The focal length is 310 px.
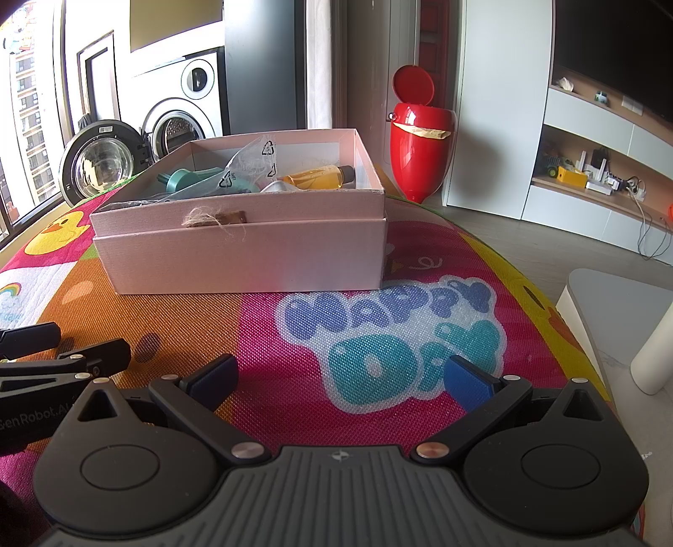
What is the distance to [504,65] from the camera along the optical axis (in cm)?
104.7

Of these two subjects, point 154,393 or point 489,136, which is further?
point 489,136

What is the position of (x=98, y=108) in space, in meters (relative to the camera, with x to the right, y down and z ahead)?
(-1.486, -1.076, 1.265)

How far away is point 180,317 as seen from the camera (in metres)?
0.183

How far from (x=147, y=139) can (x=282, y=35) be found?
879 millimetres

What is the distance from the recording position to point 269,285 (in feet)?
0.643

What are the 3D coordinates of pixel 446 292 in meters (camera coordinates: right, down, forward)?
(0.071, 0.006, 0.202)

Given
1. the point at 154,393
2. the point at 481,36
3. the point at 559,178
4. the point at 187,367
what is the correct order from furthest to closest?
the point at 559,178 > the point at 481,36 > the point at 187,367 > the point at 154,393

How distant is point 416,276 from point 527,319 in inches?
3.47

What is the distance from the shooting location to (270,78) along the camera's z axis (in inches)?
38.99

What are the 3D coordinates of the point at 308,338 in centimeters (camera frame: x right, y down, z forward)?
(-1.8, 3.1, 17.3)

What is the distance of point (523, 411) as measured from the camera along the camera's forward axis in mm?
74

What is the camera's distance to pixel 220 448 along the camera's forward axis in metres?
0.055

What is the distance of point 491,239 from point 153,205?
1.451 metres

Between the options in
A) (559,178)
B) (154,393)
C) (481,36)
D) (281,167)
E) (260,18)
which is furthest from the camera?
(559,178)

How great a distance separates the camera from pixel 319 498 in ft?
0.141

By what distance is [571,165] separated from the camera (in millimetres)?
1405

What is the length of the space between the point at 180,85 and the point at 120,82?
0.540m

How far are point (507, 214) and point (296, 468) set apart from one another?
1766 mm

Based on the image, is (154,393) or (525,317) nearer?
(154,393)

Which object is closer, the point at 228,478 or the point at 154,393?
the point at 228,478

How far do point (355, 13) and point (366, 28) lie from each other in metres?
0.086

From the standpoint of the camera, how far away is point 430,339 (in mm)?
172
